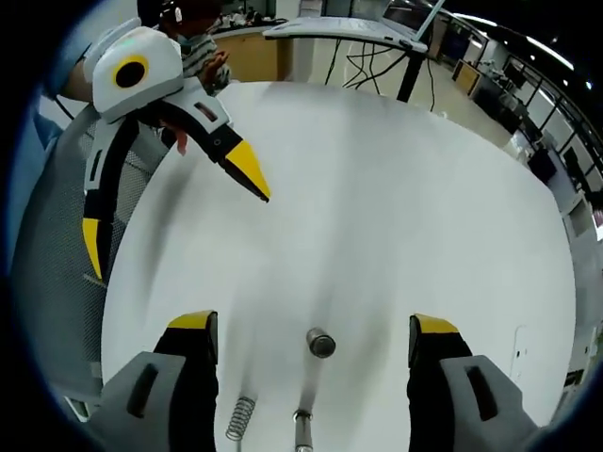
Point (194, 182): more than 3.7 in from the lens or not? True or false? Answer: True.
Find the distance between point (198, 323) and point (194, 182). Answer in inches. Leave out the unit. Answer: 7.5
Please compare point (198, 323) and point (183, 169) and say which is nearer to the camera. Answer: point (198, 323)
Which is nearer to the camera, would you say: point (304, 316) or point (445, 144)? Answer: point (304, 316)
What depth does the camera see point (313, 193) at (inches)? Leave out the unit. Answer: 8.3
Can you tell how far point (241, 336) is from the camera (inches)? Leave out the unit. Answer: 5.8
